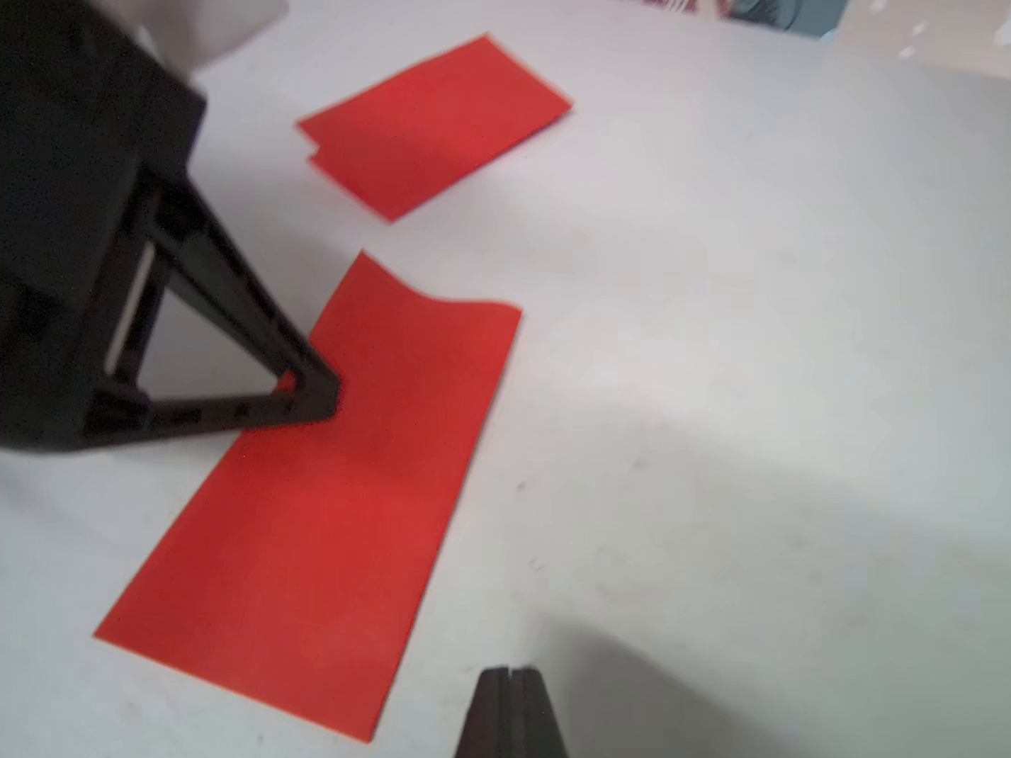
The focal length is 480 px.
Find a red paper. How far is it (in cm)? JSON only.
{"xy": [275, 591], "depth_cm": 13.9}
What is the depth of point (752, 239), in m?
0.234
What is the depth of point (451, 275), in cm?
21.6
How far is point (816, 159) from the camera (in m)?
0.277
